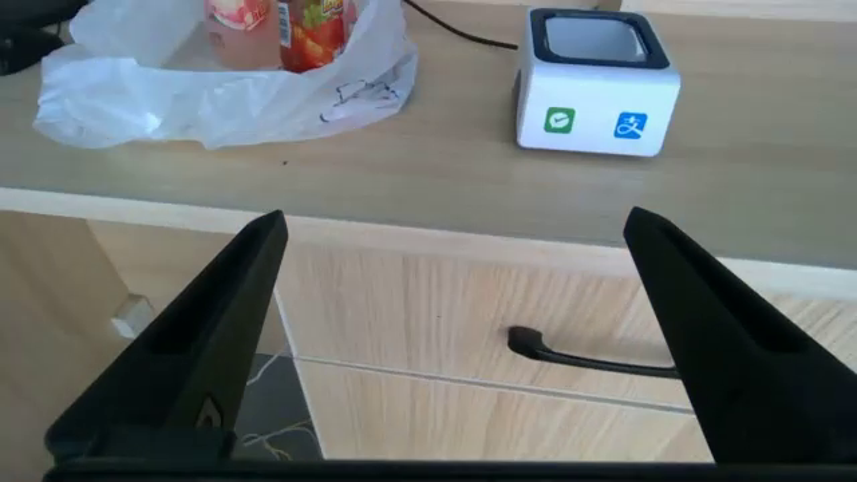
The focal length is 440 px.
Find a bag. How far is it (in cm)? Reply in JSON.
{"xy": [138, 86], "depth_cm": 21.0}
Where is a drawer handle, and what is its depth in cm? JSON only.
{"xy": [528, 346], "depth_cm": 28.4}
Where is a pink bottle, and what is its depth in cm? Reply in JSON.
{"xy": [243, 20], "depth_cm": 36.7}
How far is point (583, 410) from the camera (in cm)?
35.4
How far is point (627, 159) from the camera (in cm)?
29.8
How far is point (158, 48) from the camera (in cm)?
35.4
